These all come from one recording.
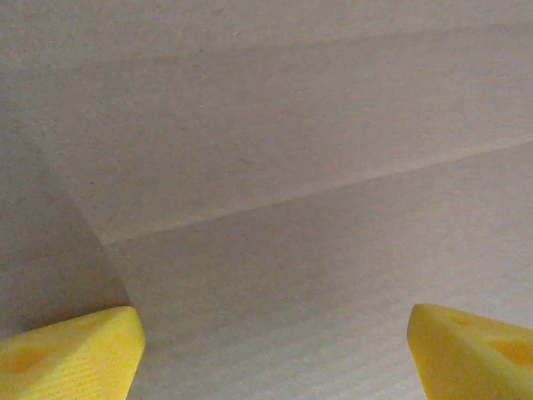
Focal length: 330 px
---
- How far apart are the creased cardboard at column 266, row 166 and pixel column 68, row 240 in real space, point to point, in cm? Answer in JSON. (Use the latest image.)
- {"answer_cm": 5.9}
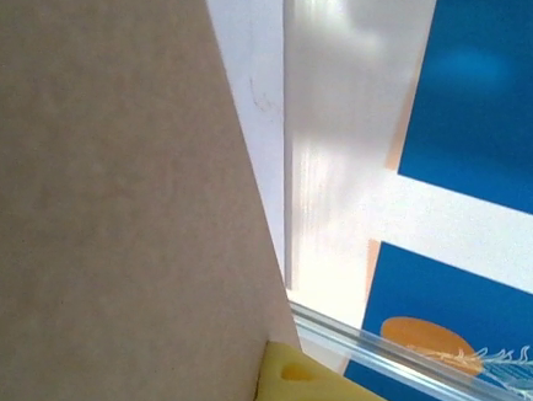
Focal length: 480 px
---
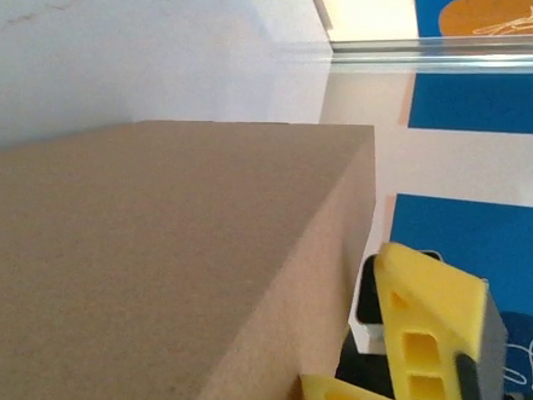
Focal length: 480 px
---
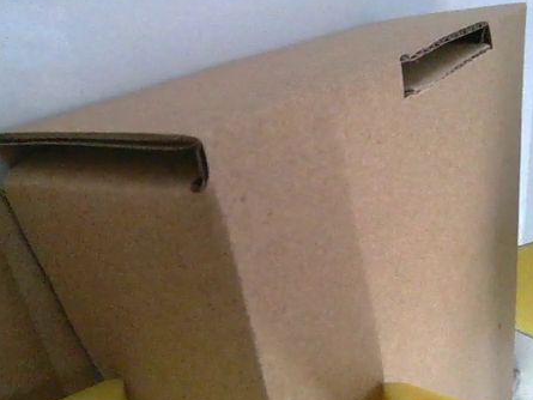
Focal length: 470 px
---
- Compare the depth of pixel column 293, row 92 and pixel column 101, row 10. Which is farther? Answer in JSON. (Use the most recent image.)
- {"answer": "pixel column 101, row 10"}
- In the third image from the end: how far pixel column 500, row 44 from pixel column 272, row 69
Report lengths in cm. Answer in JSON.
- {"answer_cm": 19.9}
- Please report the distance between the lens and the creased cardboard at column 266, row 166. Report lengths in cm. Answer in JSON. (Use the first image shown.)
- {"answer_cm": 10.1}
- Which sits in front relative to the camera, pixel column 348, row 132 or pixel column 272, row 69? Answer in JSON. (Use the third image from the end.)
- {"answer": "pixel column 272, row 69"}
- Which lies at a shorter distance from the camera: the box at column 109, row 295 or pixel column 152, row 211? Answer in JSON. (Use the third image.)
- {"answer": "box at column 109, row 295"}
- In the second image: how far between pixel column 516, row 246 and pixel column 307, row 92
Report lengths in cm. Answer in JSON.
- {"answer_cm": 29.4}
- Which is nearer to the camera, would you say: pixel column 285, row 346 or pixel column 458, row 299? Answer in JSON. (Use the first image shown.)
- {"answer": "pixel column 285, row 346"}
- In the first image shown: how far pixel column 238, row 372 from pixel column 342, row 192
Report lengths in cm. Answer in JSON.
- {"answer_cm": 6.8}
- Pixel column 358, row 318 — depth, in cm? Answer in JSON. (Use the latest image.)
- {"answer_cm": 7.8}
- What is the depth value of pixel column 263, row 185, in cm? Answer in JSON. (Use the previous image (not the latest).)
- {"answer_cm": 13.8}
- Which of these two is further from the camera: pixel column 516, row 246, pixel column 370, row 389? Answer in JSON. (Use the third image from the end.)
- {"answer": "pixel column 370, row 389"}
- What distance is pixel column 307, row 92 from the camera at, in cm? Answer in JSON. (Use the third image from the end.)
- {"answer_cm": 54.3}
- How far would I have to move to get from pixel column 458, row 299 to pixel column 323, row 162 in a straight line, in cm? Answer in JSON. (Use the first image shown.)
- {"answer_cm": 8.4}
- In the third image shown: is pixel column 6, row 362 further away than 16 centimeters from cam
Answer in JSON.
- {"answer": false}
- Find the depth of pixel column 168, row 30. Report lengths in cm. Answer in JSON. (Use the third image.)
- {"answer_cm": 37.4}
